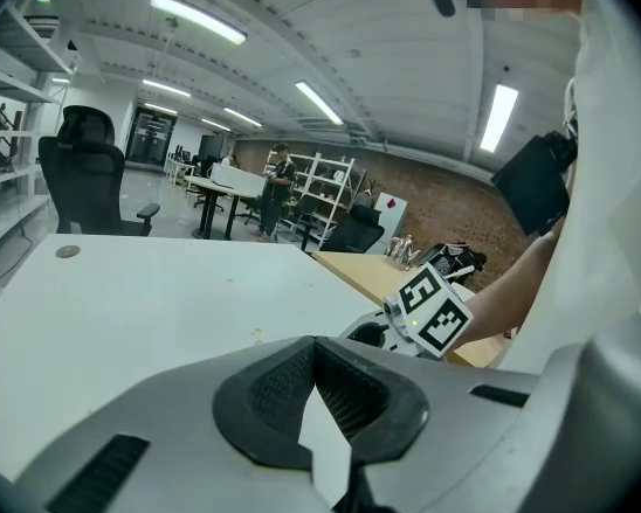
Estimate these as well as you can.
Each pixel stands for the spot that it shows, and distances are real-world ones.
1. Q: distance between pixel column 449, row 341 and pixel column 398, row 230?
Around 3.30 metres, point to point.
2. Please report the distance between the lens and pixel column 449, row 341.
It's about 0.17 metres away.
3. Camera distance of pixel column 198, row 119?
4.25 metres from the camera.
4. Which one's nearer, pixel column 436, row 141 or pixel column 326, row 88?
pixel column 326, row 88
